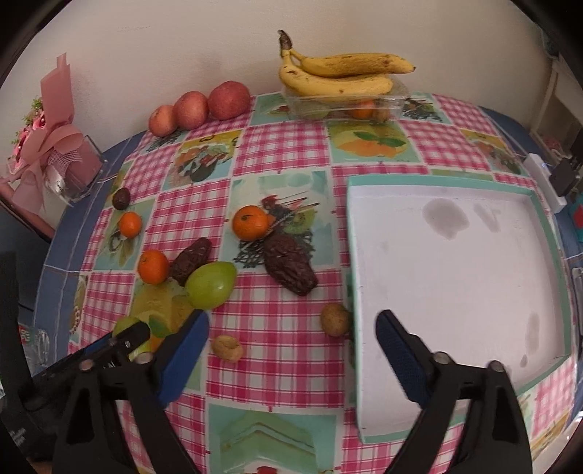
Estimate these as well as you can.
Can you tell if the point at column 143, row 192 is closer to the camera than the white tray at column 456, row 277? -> no
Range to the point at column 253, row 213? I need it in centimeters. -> 20.4 centimeters
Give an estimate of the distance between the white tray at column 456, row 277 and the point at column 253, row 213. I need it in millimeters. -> 204 millimeters
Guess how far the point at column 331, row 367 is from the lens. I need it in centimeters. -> 16.2 centimeters
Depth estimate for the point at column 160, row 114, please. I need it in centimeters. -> 32.6 centimeters
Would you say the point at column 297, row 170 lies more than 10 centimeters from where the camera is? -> yes
